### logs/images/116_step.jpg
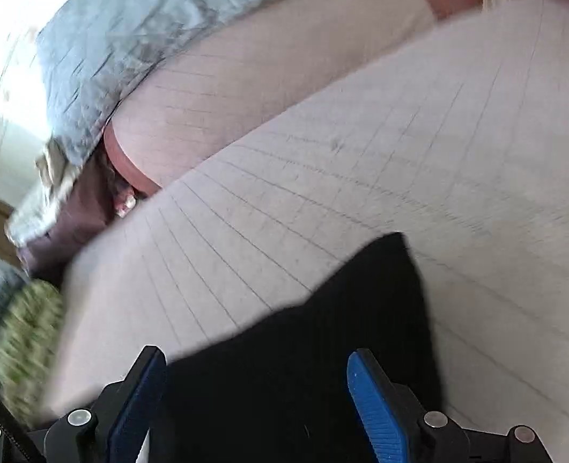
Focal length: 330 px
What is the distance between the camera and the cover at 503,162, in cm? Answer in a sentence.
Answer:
It's 21 centimetres away.
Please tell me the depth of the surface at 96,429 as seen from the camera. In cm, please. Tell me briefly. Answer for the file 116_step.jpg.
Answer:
Somewhere near 6 centimetres.
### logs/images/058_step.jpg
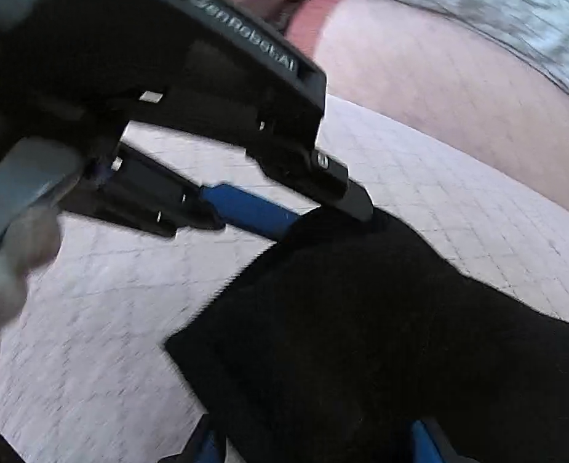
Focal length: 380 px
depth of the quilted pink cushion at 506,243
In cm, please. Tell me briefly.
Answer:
Somewhere near 30 centimetres.
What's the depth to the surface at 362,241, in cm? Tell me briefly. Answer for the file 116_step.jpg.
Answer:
26 centimetres.
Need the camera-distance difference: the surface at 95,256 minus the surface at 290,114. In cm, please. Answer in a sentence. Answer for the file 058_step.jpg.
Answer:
It's 11 centimetres deeper.
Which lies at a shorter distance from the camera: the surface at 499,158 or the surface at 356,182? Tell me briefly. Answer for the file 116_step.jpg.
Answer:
The surface at 499,158, I think.
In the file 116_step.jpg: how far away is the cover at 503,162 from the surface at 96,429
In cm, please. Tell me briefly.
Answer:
approx 28 centimetres
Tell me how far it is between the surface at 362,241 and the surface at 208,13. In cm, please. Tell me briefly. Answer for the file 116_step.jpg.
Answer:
Looks like 40 centimetres.
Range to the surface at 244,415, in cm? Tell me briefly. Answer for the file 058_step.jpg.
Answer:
Approximately 11 centimetres.
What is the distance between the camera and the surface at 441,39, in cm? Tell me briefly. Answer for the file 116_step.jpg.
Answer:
Depth: 34 centimetres.
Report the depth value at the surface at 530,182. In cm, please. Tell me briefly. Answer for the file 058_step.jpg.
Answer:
Close to 46 centimetres.
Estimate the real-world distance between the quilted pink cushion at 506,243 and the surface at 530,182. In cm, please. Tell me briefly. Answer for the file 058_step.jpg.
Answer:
Just about 24 centimetres.
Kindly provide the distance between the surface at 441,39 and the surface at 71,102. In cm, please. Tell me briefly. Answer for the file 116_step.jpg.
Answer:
About 67 centimetres, straight-line.
